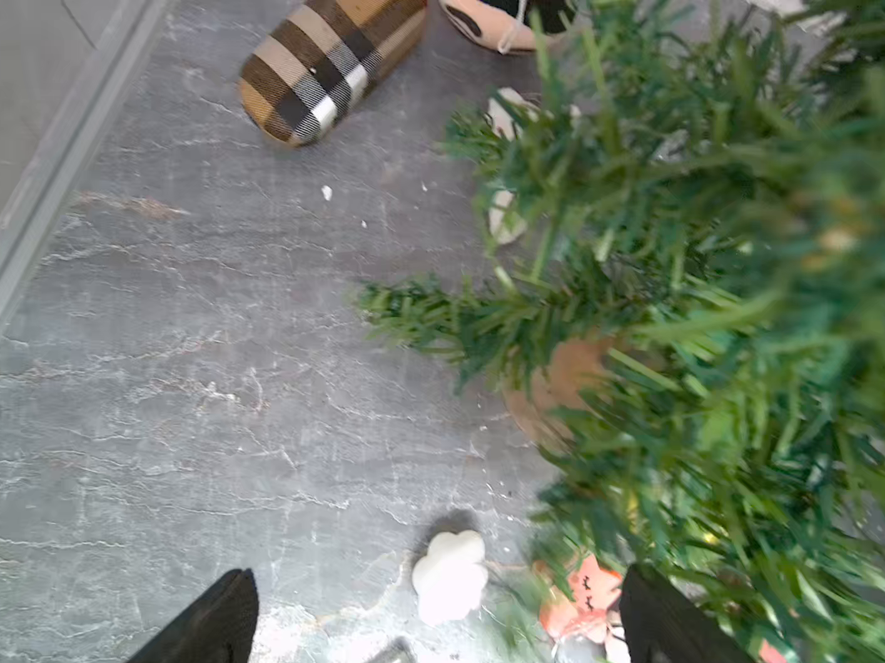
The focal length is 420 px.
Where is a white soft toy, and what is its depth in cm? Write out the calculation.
Pixel: (451, 571)
Edge pixels: (445, 532), (455, 619)
Size in pixels = sqrt((455 - 445)**2 + (619 - 532)**2) = 88 px
Physical size ~ 5.4 cm
Depth = focal length * physical size / size in pixels = 420 * 5.4 / 88 = 25.8 cm
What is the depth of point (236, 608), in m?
0.089
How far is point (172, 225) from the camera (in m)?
0.284
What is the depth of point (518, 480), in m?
0.290
